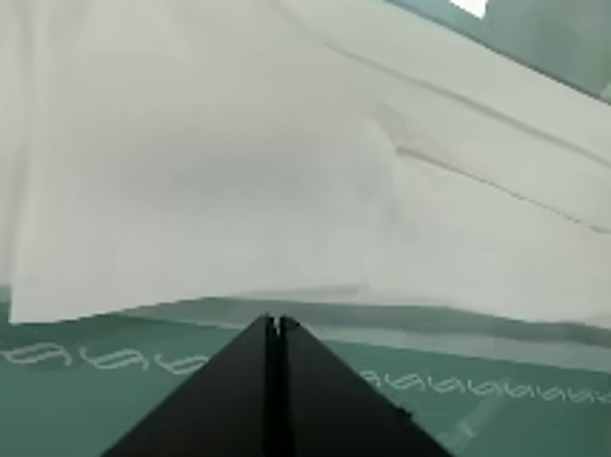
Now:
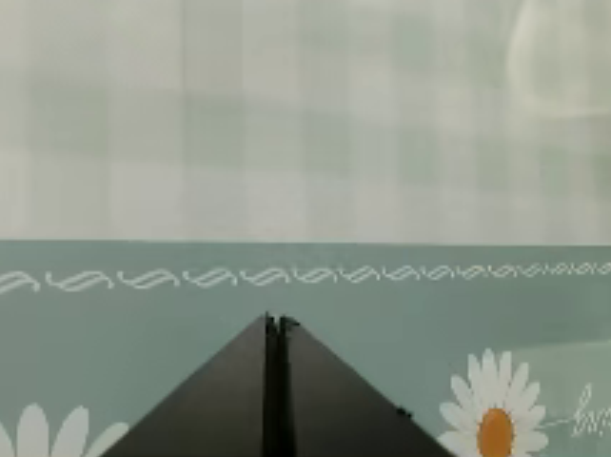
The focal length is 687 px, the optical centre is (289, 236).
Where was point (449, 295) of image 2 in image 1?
[529, 418]
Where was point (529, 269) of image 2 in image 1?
[609, 399]
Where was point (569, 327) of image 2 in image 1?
out of view
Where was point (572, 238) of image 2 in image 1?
out of view
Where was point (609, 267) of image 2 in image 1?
out of view
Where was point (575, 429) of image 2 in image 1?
out of view
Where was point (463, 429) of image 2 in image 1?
out of view
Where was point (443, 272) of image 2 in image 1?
[528, 393]
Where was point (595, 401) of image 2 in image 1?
out of view
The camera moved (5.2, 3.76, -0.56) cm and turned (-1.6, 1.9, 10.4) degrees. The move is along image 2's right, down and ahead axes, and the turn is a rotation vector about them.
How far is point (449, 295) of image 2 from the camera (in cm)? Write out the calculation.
Same point in image 1: (529, 418)
Lens distortion: small
Corrected for the turn = (529, 418) rotated by (1.6, -1.9, -10.4) degrees = (529, 352)
Parallax in x = 529 - 449 = 80 px
Pixels from centre = 529 - 289 = 240 px
Depth = (focal length · move right - pixels from centre · move ahead) / parallax = (687 · 5.2 - 240 · (-0.56)) / 80 = (3572.4 - (-134.4)) / 80 = 3706.8 / 80 = 46.3 cm
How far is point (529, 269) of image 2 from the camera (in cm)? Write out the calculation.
Same point in image 1: (609, 399)
Lens distortion: small
Corrected for the turn = (609, 399) rotated by (1.6, -1.9, -10.4) degrees = (602, 320)
Parallax in x = 602 - 529 = 73 px
Pixels from centre = 602 - 289 = 313 px
Depth = (focal length · move right - pixels from centre · move ahead) / parallax = (687 · 5.2 - 313 · (-0.56)) / 73 = (3572.4 - (-175.28)) / 73 = 3747.68 / 73 = 51.3 cm
